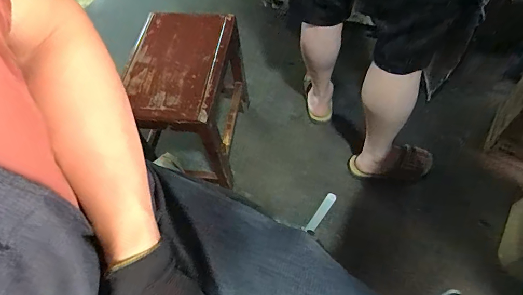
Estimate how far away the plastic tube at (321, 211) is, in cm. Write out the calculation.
Opposite edges: (334, 194), (307, 232)
Physical span ≈ 5.8 cm
Span in pixels = √((334 - 307)² + (232 - 194)²) = 47 px
Focal length ≈ 350 px
Distance from the camera = focal length × physical span / span in pixels = 350 × 5.8 / 47 = 43.2 cm
